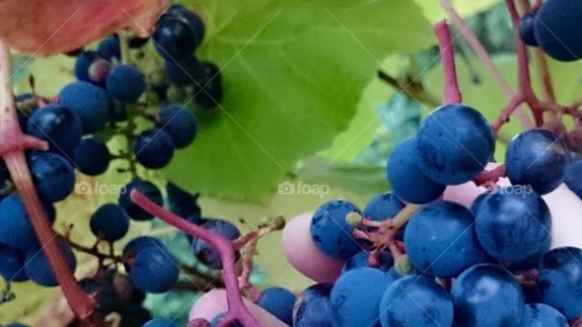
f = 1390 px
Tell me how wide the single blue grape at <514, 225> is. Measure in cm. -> 1.7
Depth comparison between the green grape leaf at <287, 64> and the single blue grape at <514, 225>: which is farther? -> green grape leaf
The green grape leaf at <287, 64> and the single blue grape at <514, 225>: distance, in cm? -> 16.5
